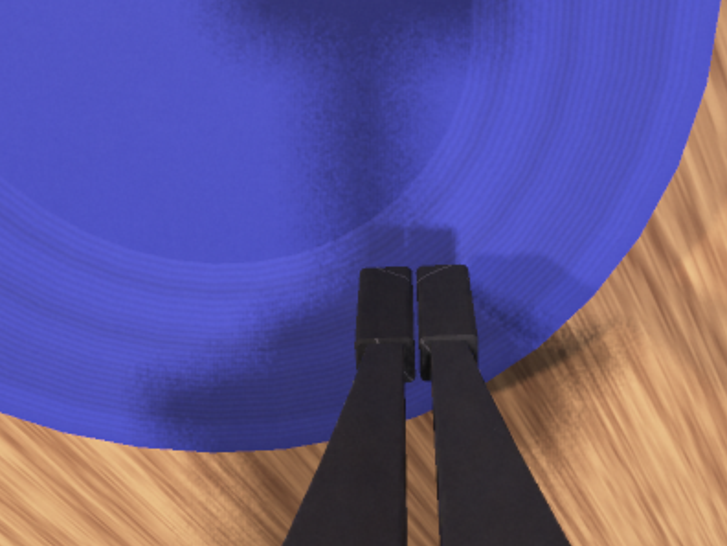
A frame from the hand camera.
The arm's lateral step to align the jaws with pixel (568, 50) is 3.1cm to the right.
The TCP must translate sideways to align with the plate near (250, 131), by 3.4cm to the left.
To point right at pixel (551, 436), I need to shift 3.8cm to the right and 7.8cm down.
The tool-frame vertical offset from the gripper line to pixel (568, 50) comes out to 3.8cm up.
